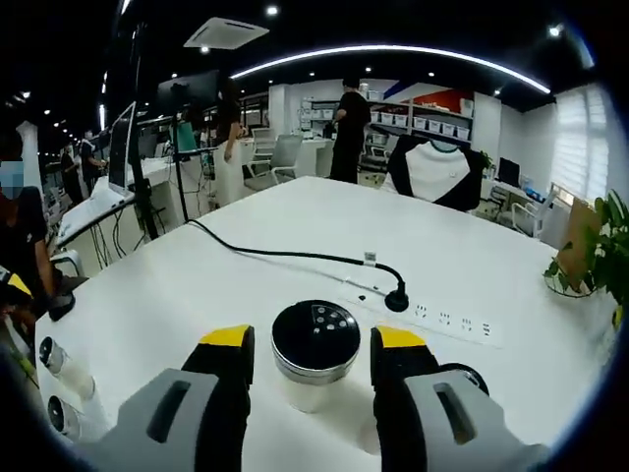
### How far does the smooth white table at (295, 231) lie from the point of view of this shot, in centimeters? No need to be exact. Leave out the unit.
48

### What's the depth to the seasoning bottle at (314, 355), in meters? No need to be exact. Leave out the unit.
0.10

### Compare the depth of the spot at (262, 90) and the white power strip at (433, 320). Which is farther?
spot at (262, 90)

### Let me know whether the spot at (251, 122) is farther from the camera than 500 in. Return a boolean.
false

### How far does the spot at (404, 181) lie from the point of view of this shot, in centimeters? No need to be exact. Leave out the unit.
87

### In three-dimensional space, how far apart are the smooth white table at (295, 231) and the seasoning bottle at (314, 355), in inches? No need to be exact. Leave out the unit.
15

